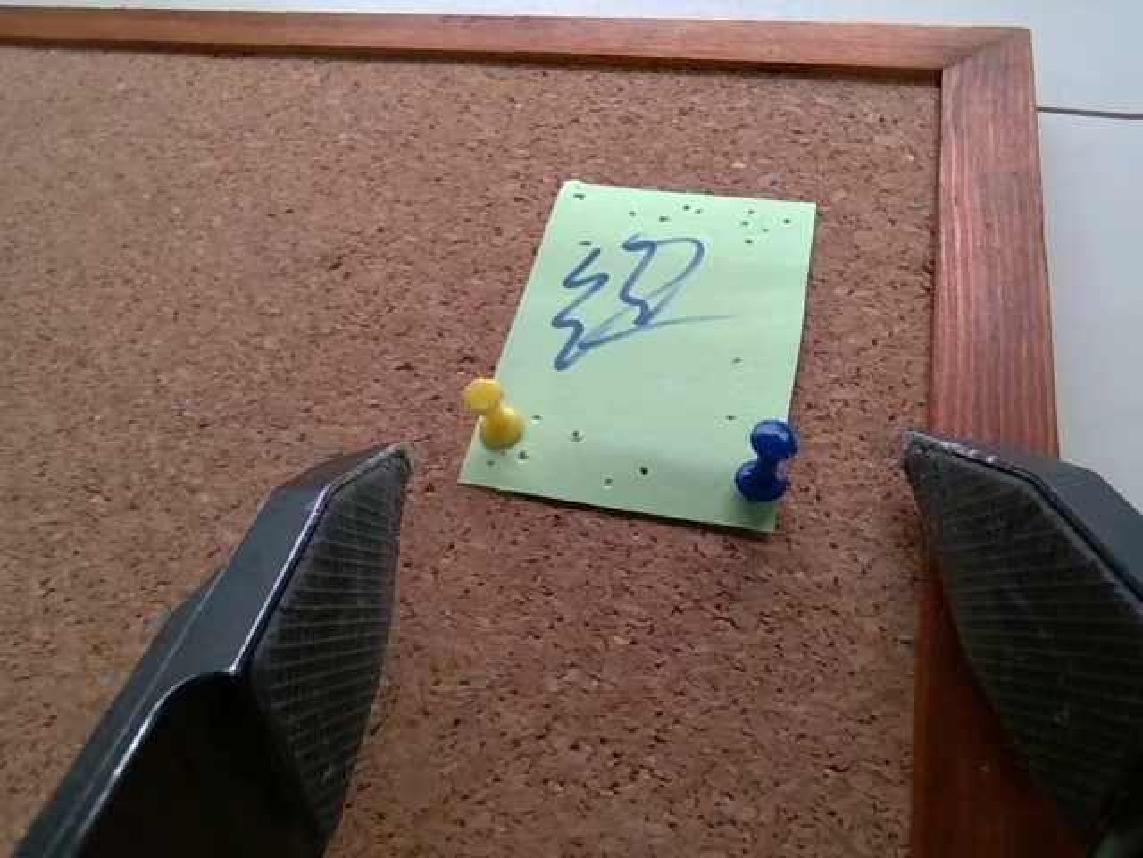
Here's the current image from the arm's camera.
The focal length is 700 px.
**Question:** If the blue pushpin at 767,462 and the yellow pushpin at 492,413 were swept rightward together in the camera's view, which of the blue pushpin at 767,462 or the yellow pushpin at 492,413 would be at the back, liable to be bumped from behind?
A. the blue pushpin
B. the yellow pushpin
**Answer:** B.

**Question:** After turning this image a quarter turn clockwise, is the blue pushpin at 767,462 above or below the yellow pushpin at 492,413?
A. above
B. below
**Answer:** B.

